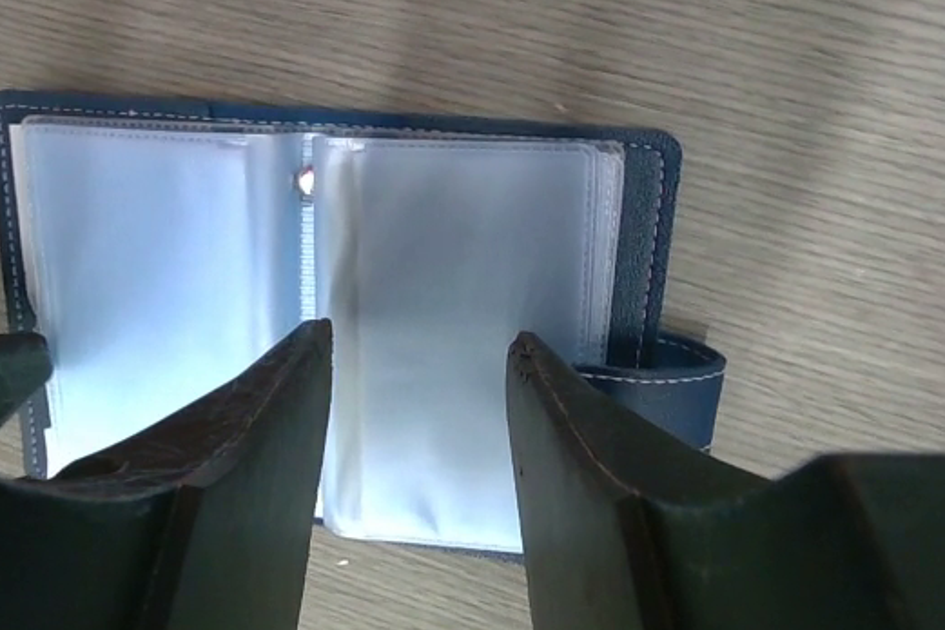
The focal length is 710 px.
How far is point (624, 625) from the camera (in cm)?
6.5
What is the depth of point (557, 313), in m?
0.15
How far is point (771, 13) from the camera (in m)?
0.14
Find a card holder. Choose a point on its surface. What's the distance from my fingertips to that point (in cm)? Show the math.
Where the fingertips would meet: at (415, 346), depth ≈ 14.9 cm
Card holder: at (169, 242), depth ≈ 16.3 cm
Forward = object depth - fingertip depth = 16.3 - 14.9 = 1.4 cm
Right of the fingertips ≈ -5.7 cm
Down from the fingertips ≈ -2.2 cm
Distance = √(forward² + right² + down²) = √(1.4² + (-5.7)² + (-2.2)²) = 6.3 cm
